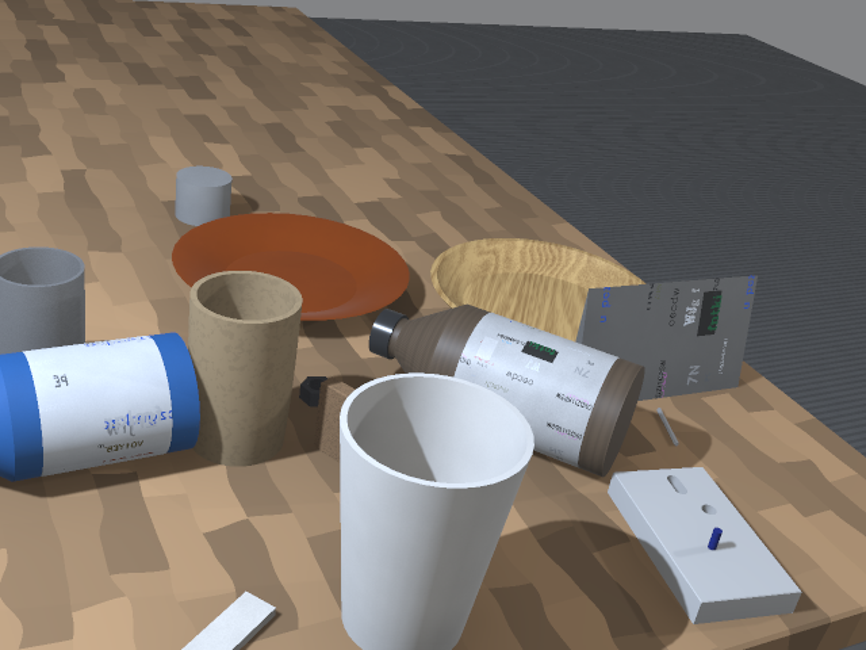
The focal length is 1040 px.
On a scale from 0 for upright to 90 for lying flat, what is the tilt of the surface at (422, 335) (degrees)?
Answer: 37°
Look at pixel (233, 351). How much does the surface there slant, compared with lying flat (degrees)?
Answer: 90°
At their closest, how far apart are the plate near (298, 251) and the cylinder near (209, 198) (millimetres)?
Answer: 24 mm
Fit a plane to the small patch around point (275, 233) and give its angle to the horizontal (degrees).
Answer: 24°
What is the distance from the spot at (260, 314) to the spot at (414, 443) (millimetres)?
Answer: 148 mm
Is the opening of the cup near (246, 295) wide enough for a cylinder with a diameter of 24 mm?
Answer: yes
